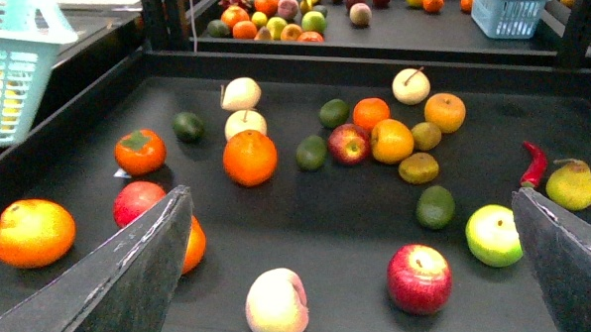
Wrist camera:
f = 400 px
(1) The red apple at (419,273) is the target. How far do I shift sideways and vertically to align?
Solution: 120 mm to the right; 352 mm down.
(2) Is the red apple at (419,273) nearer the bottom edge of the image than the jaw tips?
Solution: Yes.
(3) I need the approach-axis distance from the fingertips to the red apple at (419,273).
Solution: 253 mm.
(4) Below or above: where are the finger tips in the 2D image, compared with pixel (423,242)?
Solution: Above.
